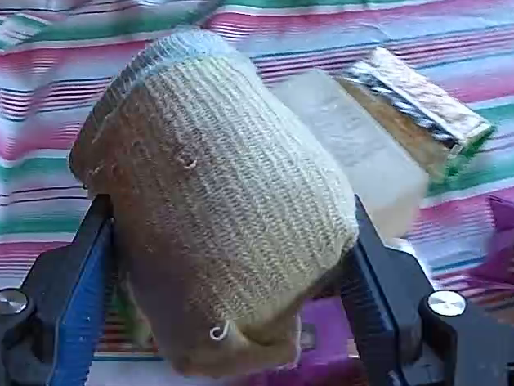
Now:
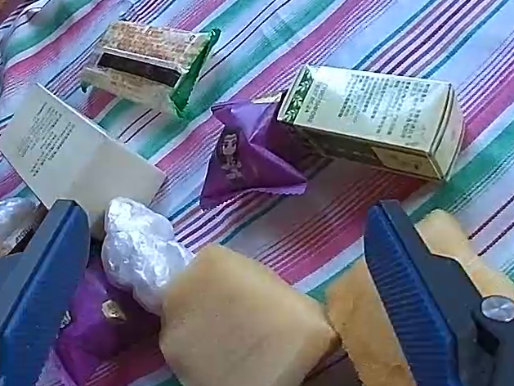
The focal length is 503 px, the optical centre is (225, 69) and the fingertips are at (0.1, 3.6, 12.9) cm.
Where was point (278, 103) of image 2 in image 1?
out of view
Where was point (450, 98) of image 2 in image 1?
out of view
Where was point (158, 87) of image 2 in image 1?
[433, 145]
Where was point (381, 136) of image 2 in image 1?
out of view
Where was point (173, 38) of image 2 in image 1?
[457, 107]
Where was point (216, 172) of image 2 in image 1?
[503, 260]
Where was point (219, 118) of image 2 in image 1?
[491, 207]
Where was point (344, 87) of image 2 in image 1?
out of view
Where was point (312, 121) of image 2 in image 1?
out of view
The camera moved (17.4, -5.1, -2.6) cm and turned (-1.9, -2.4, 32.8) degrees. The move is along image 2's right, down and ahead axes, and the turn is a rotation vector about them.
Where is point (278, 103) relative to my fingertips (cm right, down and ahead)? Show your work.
Match in image 1: out of view, so can't triangulate
Depth ~ 22.5 cm
Right of the camera = (x - centre x) * depth / focal length = (278 - 225) * 22.5 / 503 = 2.4 cm
Down from the camera = (y - centre y) * depth / focal length = (103 - 69) * 22.5 / 503 = 1.5 cm
From the fingertips = (right, down, depth) - fingertips = (2.4, 1.5, 22.5) - (0.1, 3.6, 12.9) = (2.3, -2.1, 9.6) cm
Would closing now pinch that exact spot? no
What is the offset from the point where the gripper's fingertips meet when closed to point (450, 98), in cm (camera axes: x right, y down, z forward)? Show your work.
Match in image 1: out of view, so can't triangulate
Depth ~ 17.5 cm
Right of the camera ~ 8.5 cm
Down from the camera ~ 1.1 cm
From the fingertips = (right, down, depth) - fingertips = (8.5, 1.1, 17.5) - (0.1, 3.6, 12.9) = (8.4, -2.5, 4.6) cm
Would closing now pinch that exact spot? no
